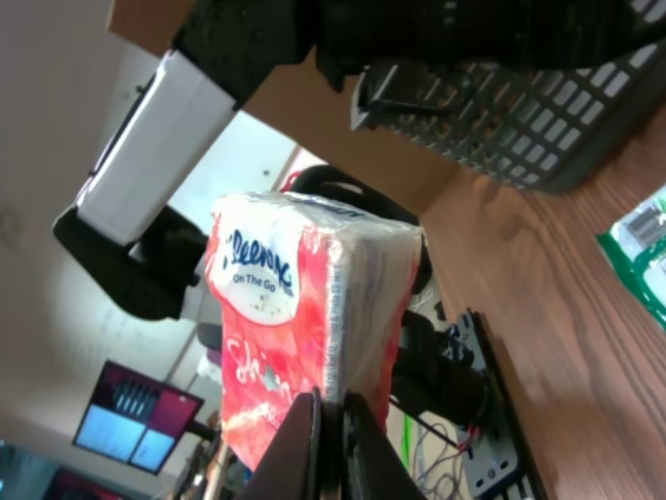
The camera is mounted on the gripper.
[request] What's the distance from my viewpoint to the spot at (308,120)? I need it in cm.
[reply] about 88 centimeters
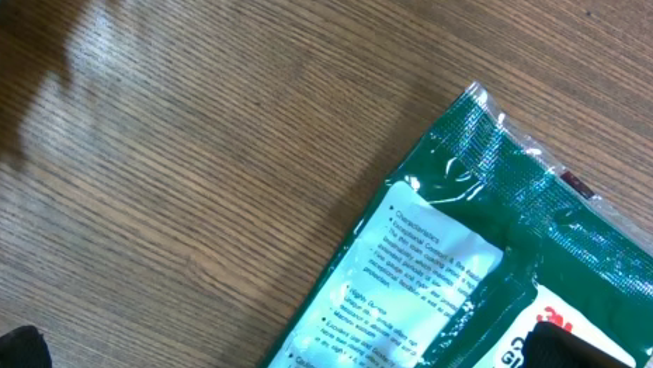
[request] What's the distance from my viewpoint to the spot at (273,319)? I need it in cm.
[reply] about 18 centimeters
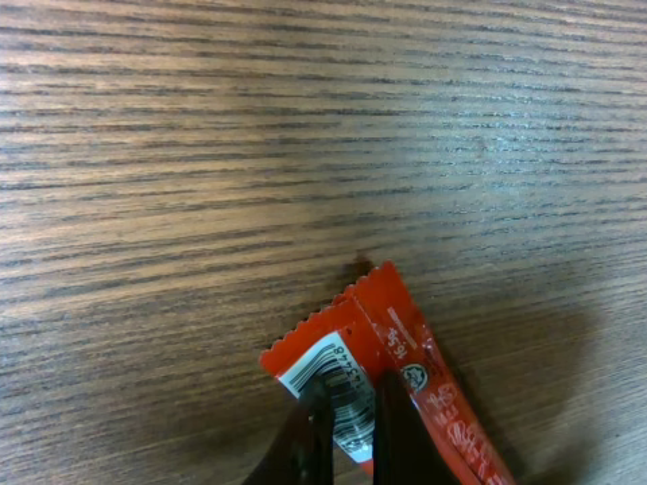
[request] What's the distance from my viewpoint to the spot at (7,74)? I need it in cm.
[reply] about 6 centimeters
